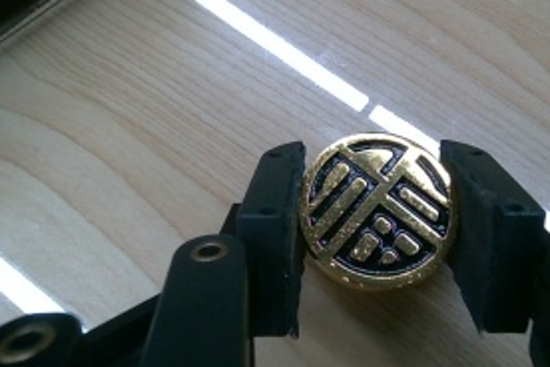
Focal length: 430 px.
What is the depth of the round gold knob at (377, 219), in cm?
8.7
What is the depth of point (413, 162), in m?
0.090
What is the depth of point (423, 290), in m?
0.110
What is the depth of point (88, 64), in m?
0.137
